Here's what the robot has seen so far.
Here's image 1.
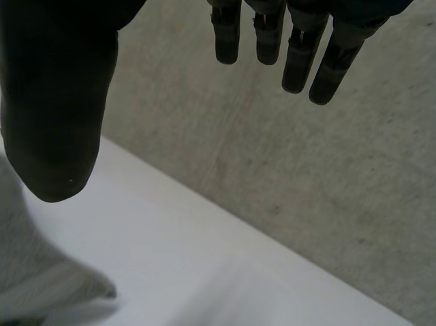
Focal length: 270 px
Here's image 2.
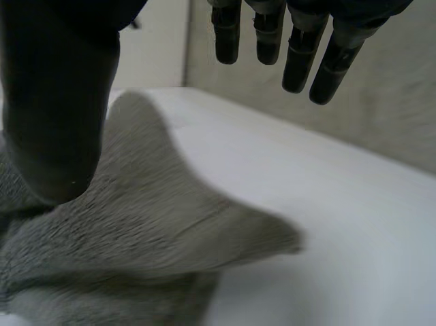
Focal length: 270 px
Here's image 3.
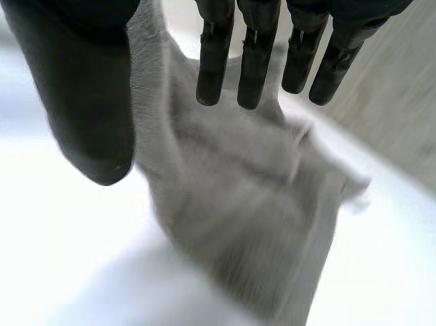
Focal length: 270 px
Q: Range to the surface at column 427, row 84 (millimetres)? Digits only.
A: 550
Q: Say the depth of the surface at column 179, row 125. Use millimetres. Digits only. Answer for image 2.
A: 615
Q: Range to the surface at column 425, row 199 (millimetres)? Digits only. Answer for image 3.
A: 524
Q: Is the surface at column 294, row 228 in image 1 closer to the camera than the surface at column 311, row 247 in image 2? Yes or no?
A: No
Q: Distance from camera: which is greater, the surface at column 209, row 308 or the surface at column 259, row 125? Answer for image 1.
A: surface at column 259, row 125
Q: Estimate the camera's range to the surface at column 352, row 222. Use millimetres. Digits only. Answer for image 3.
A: 409
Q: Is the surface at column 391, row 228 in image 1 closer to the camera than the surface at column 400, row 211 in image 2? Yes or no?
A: No
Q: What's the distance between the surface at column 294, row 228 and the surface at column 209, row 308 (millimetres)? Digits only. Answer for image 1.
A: 331
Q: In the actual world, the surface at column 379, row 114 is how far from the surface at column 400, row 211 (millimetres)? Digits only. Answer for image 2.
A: 243
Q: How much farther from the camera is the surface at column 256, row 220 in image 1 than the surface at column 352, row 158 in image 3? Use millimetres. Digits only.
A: 156
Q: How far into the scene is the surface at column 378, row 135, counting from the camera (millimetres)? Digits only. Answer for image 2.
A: 570
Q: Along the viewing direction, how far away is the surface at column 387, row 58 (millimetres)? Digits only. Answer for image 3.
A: 596
